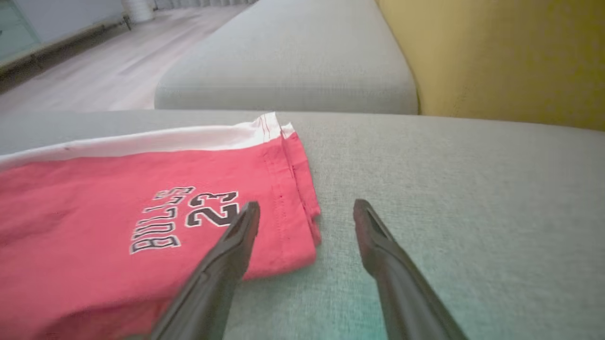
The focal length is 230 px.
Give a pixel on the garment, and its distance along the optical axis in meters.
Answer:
(117, 222), 0.140 meters

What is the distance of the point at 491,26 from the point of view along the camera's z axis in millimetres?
295

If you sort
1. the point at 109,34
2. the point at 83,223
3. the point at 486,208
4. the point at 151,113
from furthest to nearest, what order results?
the point at 109,34 > the point at 151,113 > the point at 486,208 > the point at 83,223

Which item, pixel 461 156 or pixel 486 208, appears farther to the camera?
pixel 461 156

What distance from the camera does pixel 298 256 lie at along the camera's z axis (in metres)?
0.133

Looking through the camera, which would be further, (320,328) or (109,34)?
(109,34)

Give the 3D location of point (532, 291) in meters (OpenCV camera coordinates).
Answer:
(0.133, 0.059, 0.127)

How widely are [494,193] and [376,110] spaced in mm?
301

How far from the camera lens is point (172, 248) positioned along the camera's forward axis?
4.85 inches

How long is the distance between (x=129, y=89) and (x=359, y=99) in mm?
1458

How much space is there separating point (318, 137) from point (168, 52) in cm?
205.7

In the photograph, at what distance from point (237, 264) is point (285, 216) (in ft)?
0.222

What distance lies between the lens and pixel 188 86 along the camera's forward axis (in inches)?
18.31

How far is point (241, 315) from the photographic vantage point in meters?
0.126

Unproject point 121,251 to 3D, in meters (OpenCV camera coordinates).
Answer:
(-0.097, 0.034, 0.122)

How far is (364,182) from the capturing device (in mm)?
190

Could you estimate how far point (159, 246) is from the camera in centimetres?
12.4

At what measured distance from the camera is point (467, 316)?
120mm
